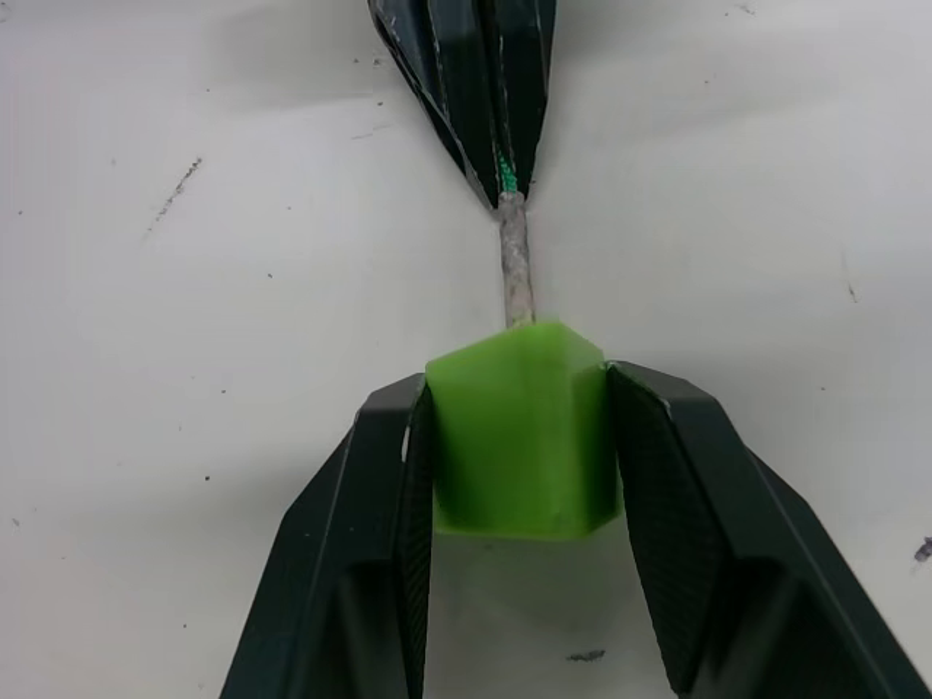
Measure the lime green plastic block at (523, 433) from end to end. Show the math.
Real size ≈ 2.9 cm
Edge pixels: (516, 328), (530, 539)
Size in pixels = sqrt((530 - 516)^2 + (539 - 328)^2) = 211 px
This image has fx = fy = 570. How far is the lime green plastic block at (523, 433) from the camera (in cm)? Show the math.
Depth = focal length * real size / size in pixels = 570 * 2.9 / 211 = 7.8 cm
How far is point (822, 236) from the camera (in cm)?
10.9
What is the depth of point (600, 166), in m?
0.11
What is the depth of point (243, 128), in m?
0.12
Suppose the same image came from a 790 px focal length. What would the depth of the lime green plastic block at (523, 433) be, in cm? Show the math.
Depth = focal length * real size / size in pixels = 790 * 2.9 / 211 = 10.9 cm
